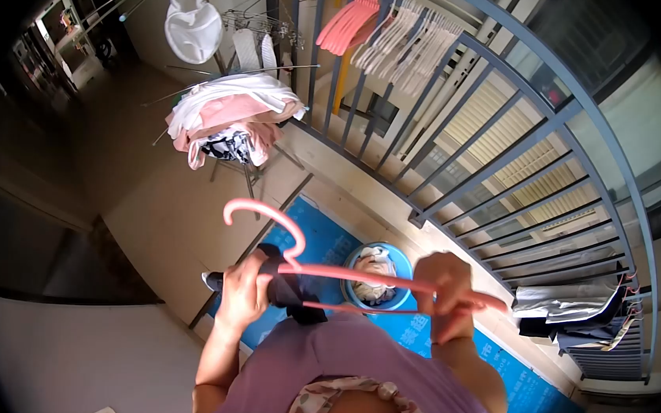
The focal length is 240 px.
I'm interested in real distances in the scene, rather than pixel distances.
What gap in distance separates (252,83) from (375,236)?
110.5 cm

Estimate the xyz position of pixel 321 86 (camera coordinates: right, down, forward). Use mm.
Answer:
(-68, -922, 1693)

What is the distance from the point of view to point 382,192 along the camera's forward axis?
1.38 meters

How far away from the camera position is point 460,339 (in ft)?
1.03

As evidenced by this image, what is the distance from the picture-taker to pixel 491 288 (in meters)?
1.26

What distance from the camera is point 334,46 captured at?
615 mm

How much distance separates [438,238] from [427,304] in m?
1.28

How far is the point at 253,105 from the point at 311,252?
0.92m

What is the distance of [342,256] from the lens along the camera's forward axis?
4.513 ft

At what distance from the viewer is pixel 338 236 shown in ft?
4.68

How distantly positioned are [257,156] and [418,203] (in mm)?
1055

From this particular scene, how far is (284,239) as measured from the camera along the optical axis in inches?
54.37

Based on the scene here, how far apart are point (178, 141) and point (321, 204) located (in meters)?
0.94

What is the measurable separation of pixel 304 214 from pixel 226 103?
0.91 meters

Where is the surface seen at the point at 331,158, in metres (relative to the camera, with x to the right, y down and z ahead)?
(0.003, -0.284, 1.428)

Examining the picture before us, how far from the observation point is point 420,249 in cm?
137.3

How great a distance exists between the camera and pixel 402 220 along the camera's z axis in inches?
56.05

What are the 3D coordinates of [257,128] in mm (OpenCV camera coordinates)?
(-239, -259, 748)
